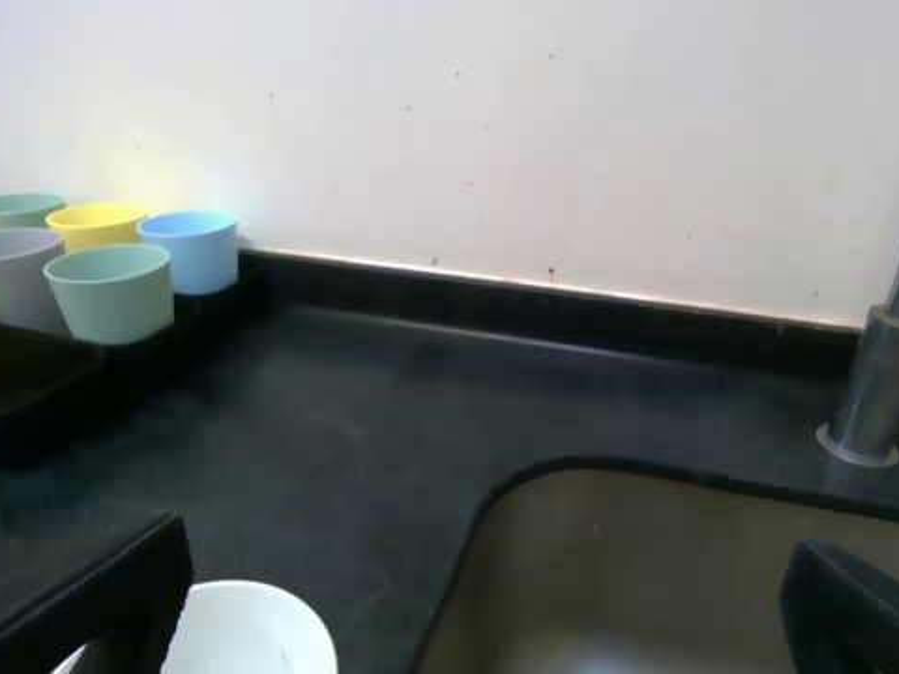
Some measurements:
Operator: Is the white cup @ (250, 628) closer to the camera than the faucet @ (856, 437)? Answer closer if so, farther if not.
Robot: closer
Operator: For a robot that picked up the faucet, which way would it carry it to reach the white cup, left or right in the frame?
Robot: left
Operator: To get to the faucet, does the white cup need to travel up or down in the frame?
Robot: up
